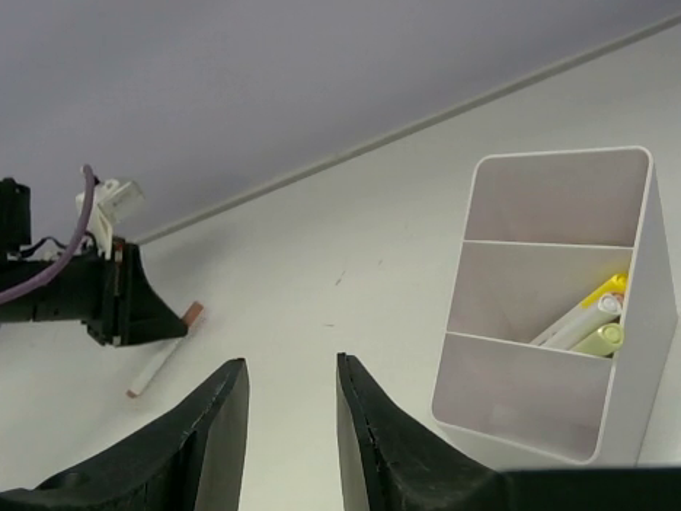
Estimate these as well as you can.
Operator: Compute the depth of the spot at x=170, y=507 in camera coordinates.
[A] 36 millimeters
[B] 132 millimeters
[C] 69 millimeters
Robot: C
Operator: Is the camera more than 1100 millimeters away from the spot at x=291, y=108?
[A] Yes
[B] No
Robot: B
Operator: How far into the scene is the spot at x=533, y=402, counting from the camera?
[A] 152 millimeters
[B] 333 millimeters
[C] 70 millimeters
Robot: B
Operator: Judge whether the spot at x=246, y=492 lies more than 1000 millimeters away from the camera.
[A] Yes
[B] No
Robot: B
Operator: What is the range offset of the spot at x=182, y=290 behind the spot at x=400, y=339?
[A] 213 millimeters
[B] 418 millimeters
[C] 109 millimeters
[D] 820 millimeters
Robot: A
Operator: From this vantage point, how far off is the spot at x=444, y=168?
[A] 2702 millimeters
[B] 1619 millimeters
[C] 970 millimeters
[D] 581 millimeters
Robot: D
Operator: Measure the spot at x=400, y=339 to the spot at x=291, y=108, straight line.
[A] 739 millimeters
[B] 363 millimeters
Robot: B
